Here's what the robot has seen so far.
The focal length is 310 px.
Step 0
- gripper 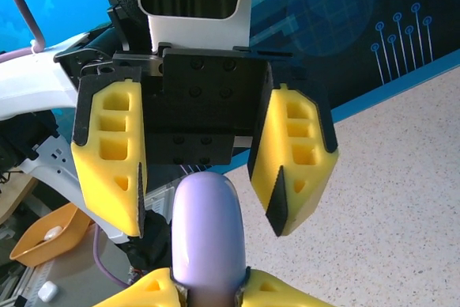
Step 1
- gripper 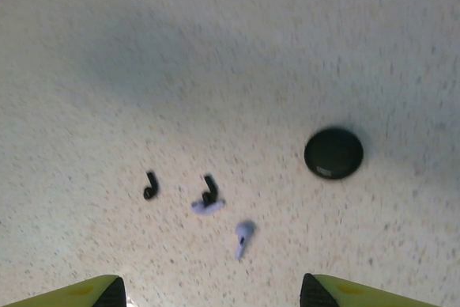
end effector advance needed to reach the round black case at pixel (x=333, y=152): 180 millimeters
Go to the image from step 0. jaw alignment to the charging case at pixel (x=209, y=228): left 1 millimeter, then up 25 millimeters
